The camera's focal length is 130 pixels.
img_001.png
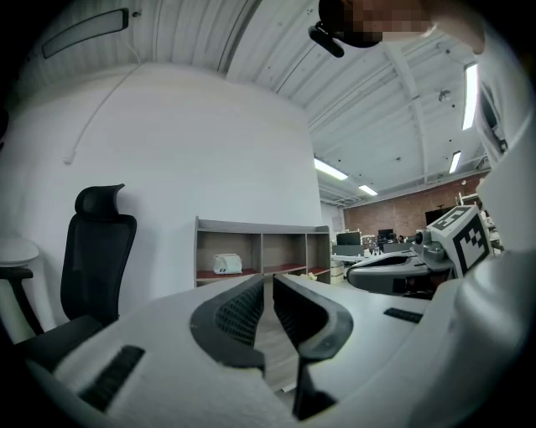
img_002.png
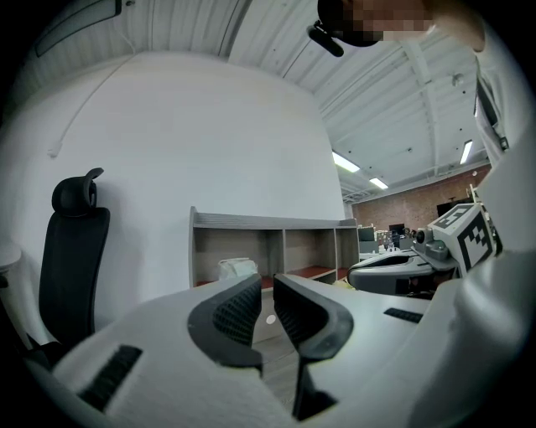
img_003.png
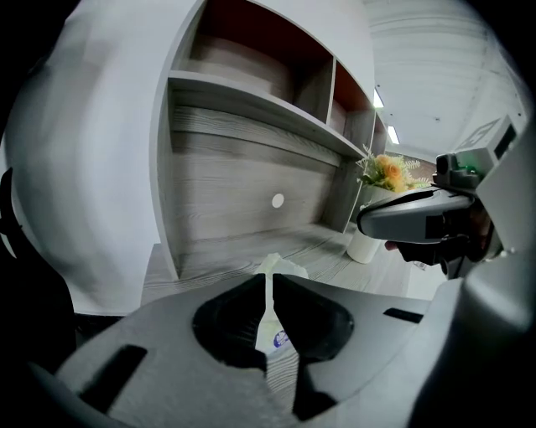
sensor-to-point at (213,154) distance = 0.9 feet
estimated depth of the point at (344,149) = 1.2 feet
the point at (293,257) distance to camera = 1.1 feet
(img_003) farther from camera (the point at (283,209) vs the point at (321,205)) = the point at (321,205)
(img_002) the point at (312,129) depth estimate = 3.0 feet
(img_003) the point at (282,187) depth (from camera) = 1.4 feet
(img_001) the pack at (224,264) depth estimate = 1.8 feet
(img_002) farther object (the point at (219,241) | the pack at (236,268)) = the point at (219,241)
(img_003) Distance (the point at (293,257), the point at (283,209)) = 0.6 feet
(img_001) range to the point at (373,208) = 13.4 feet
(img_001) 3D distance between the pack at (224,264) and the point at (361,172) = 12.6 feet
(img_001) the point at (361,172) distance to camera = 9.5 feet
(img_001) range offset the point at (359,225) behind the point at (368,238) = 7.0 feet
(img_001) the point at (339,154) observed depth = 7.6 feet
